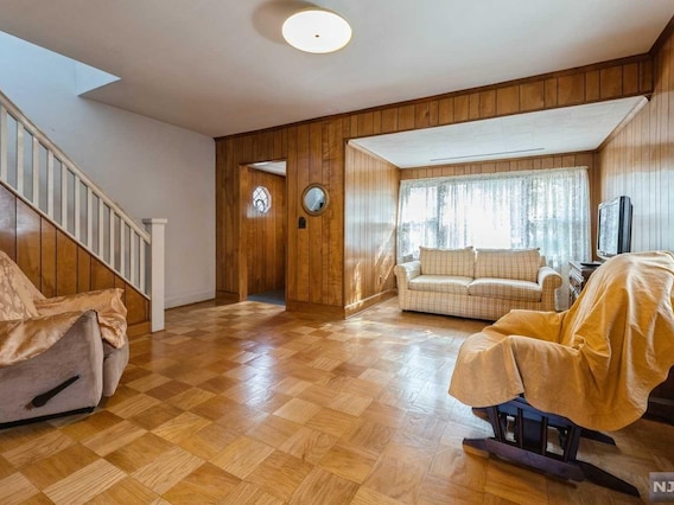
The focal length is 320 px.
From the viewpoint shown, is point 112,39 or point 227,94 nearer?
point 112,39

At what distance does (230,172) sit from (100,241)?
7.46ft

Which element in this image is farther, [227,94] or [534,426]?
[227,94]

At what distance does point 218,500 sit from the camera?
48.3 inches

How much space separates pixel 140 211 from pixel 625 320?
4654 mm

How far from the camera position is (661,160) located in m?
2.34

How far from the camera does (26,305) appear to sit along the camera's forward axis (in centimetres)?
206

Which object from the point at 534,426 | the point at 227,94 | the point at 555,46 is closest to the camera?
the point at 534,426

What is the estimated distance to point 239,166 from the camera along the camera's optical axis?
15.6 ft

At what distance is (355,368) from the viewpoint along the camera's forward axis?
2.46 metres

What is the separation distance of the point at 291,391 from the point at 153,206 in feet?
11.0

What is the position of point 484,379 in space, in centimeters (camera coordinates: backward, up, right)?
(-133, -54, 62)

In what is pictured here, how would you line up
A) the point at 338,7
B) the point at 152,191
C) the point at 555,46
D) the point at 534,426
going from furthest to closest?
the point at 152,191 > the point at 555,46 > the point at 338,7 > the point at 534,426

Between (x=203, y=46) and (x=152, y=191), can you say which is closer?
(x=203, y=46)

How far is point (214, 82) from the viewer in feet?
10.1

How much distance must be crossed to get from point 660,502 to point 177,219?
4.99 metres

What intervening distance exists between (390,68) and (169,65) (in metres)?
1.93

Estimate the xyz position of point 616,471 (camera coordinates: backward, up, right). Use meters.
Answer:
(-1.38, -0.96, 1.23)

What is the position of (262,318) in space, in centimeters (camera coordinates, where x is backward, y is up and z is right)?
(-391, -81, -91)

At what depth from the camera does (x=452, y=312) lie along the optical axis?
4.03m

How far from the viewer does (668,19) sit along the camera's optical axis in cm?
206

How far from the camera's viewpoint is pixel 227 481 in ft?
4.34

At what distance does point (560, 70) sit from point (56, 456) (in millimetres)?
4279
